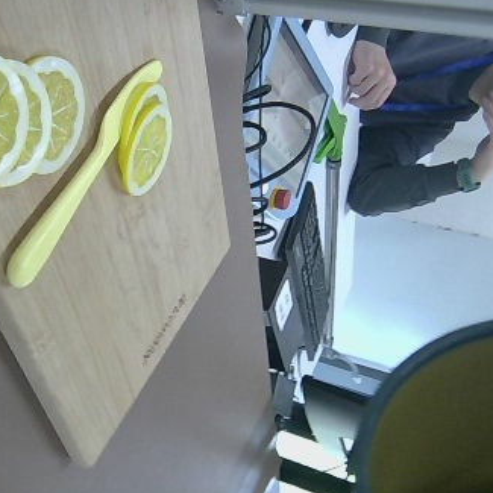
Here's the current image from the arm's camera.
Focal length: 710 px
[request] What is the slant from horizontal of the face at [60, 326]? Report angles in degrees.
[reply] 0
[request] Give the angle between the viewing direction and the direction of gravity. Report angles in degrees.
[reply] 70
